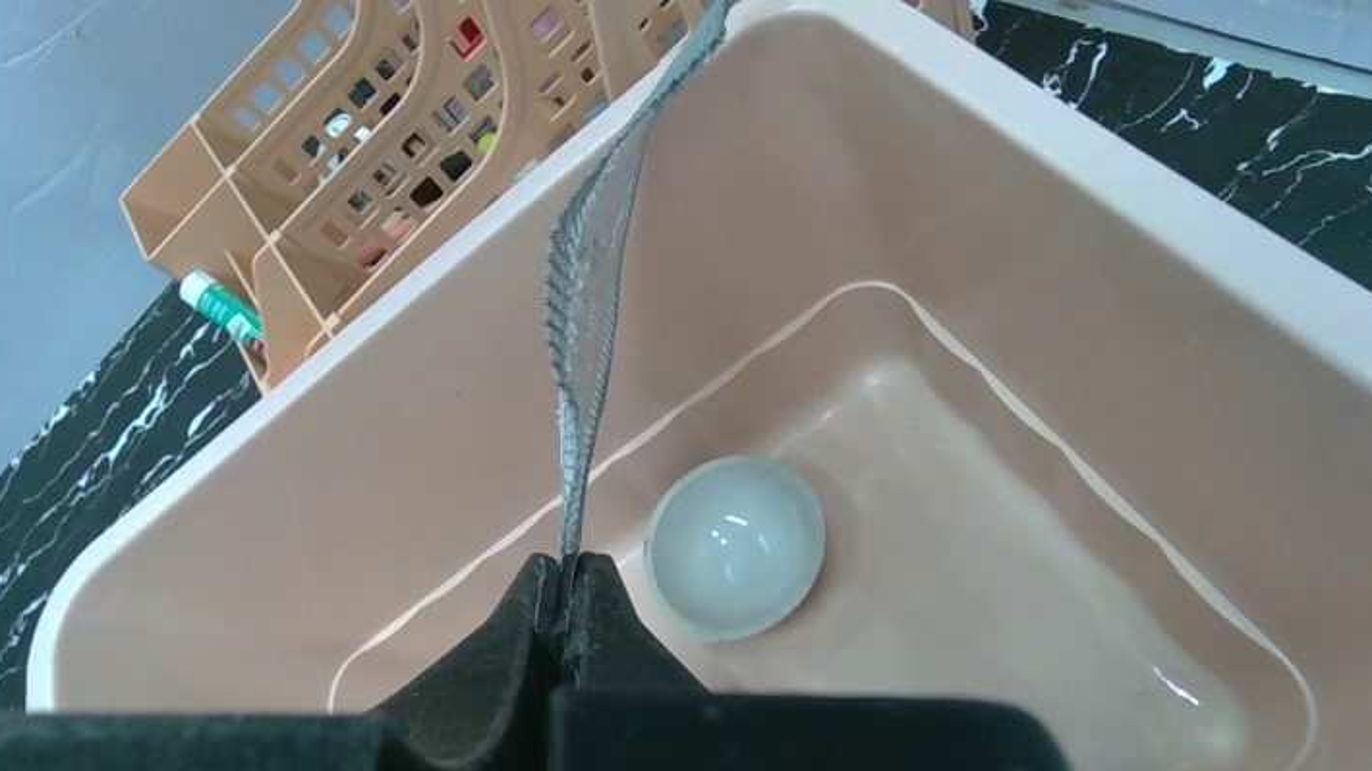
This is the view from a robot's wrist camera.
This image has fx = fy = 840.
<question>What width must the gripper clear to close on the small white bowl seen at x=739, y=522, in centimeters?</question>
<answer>About 6.4 centimeters</answer>
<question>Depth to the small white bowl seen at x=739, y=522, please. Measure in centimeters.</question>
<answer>About 28.7 centimeters</answer>
